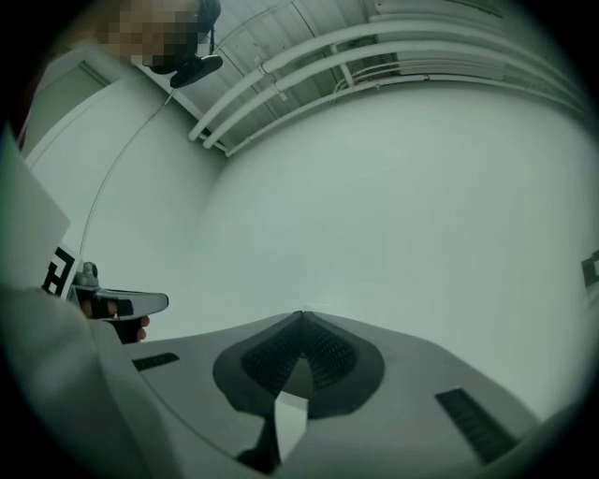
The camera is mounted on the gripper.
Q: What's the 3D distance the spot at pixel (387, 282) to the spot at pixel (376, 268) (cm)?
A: It comes to 4.5 centimeters.
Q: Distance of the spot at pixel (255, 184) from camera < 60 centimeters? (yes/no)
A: No
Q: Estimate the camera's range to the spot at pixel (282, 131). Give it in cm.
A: It's about 111.5 centimeters away.
